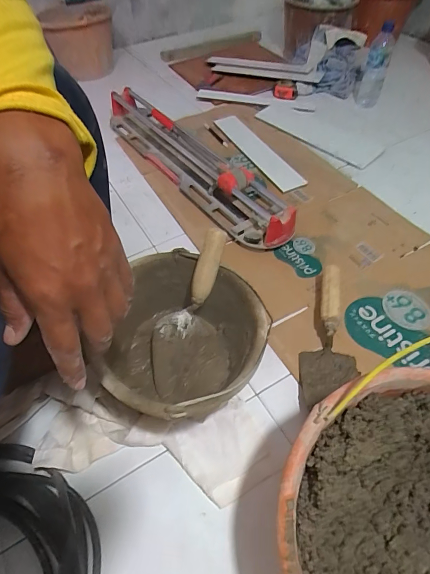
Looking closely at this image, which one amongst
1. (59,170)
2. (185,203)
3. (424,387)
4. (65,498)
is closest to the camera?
(59,170)

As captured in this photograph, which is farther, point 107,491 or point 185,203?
point 185,203

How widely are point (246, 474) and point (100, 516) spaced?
20.5 centimetres

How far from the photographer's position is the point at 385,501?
1.243ft

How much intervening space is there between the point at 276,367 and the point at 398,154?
70.4 centimetres

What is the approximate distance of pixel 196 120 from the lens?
42.27 inches

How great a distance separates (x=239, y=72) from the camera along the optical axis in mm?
1290

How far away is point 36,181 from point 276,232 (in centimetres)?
56.7

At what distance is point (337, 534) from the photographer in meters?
0.351

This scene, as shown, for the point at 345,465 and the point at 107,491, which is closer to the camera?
the point at 345,465

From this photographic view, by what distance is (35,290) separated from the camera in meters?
0.238

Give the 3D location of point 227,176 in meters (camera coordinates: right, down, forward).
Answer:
(0.028, -0.245, 0.790)

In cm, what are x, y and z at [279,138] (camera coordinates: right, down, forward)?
(19.2, -44.3, 106.2)

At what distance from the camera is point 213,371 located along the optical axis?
563 millimetres

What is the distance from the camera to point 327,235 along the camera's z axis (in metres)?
0.789

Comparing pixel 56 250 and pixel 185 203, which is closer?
pixel 56 250

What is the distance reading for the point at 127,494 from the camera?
496 mm

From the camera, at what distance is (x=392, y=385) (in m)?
0.397

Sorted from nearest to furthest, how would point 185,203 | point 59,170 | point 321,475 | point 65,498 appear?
1. point 59,170
2. point 321,475
3. point 65,498
4. point 185,203

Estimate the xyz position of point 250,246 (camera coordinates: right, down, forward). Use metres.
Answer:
(0.077, -0.086, 0.760)

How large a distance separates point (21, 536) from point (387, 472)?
462 mm

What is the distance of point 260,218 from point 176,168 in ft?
1.041

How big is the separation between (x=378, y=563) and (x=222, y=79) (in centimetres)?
146.3
